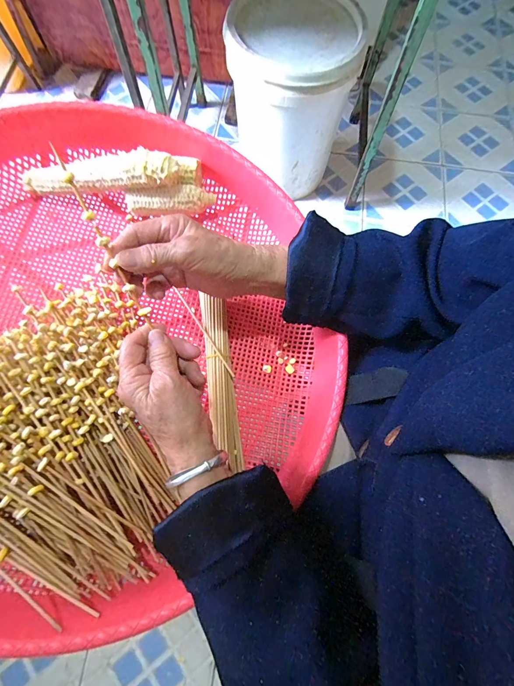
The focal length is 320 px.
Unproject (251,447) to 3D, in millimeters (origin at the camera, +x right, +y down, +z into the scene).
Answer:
(-6, 118, 356)

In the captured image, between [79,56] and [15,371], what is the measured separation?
1.323 m

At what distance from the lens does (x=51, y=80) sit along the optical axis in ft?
3.665

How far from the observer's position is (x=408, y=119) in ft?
3.392

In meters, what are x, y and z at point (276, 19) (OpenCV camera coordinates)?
(0.043, -0.706, 0.688)

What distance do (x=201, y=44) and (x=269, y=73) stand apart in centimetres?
56.1

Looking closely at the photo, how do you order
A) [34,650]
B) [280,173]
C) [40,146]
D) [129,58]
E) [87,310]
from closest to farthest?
[34,650]
[87,310]
[40,146]
[129,58]
[280,173]

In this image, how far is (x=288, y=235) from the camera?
0.380m

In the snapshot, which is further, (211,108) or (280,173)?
(211,108)

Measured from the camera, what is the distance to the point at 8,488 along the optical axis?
265mm

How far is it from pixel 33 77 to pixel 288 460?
1.484 m

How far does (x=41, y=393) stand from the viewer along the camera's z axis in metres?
0.300

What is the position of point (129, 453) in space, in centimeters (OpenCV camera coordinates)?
(-13.1, 11.3, 32.4)

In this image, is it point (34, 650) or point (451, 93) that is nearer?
point (34, 650)

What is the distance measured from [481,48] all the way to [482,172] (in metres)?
0.561

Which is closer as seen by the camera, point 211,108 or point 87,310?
point 87,310

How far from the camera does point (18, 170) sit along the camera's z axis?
0.372m

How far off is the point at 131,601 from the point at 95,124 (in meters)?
0.490

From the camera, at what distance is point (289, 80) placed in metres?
0.621

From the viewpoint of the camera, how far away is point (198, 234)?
0.265 metres

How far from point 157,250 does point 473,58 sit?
5.006ft

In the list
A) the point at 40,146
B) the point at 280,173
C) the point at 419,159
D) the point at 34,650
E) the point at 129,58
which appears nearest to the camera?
the point at 34,650

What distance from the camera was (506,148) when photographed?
1.011m
